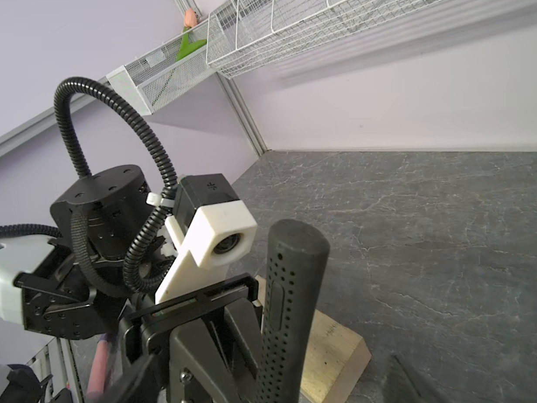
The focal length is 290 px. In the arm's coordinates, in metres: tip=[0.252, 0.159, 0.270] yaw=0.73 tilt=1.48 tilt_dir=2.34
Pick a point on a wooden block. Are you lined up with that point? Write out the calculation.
Wooden block: pixel (331, 352)
Going straight down, the gripper lands: below the picture
Error right in the picture ≈ -0.029 m
Error up in the picture ≈ 0.144 m
Picture right, in the arm's axes = (cos(yaw), sin(yaw)) = (cos(0.73), sin(0.73)) = (0.745, 0.667)
Picture up, in the arm's axes = (-sin(yaw), cos(yaw)) = (-0.667, 0.745)
Move = error right × picture right + error up × picture up = -0.029 × (0.745, 0.667) + 0.144 × (-0.667, 0.745) = (-0.118, 0.088) m
Goal = tip + move = (0.252, 0.159) + (-0.118, 0.088) = (0.134, 0.247) m
Length of the move = √((-0.118)² + 0.088²) = 0.147 m
Lined up (within 0.02 m)? 0.147 ≥ 0.02, so no
